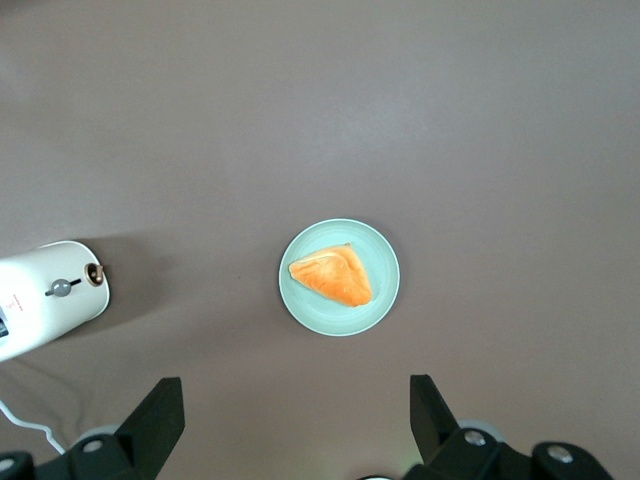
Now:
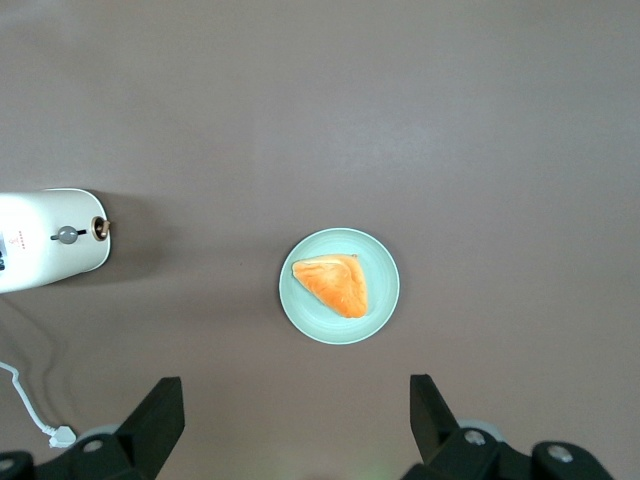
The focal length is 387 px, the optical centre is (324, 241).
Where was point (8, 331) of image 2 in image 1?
[33, 392]
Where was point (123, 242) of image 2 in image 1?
[121, 282]
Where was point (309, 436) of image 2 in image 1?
[345, 430]
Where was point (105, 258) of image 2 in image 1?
[107, 302]
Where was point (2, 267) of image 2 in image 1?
[6, 332]
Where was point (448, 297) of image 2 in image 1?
[450, 264]
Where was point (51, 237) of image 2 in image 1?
[46, 293]
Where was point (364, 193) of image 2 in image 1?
[343, 181]
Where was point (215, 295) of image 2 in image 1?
[221, 313]
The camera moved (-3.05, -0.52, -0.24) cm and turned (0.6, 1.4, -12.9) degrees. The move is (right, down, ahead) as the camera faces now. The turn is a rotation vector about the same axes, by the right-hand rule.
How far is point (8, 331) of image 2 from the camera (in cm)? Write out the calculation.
Match in image 1: (33, 392)
Lens distortion: small
With the camera's turn undone = (33, 392) rotated by (-0.6, -1.4, 12.9) degrees = (-11, 328)
Parallax in x = -11 - 8 = -19 px
Pixels from centre = -11 - 324 = -335 px
Depth = (focal length · move right - pixels from centre · move ahead) / parallax = (387 · (-3.05) - (-335) · (-0.24)) / (-19) = (-1180.35 - 80.4) / (-19) = -1260.75 / (-19) = 66.4 cm
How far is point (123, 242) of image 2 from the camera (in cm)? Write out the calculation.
Match in image 1: (121, 282)
Lens distortion: small
With the camera's turn undone = (121, 282) rotated by (-0.6, -1.4, 12.9) degrees = (104, 239)
Parallax in x = 104 - 123 = -19 px
Pixels from centre = 104 - 324 = -220 px
Depth = (focal length · move right - pixels from centre · move ahead) / parallax = (387 · (-3.05) - (-220) · (-0.24)) / (-19) = (-1180.35 - 52.8) / (-19) = -1233.15 / (-19) = 64.9 cm
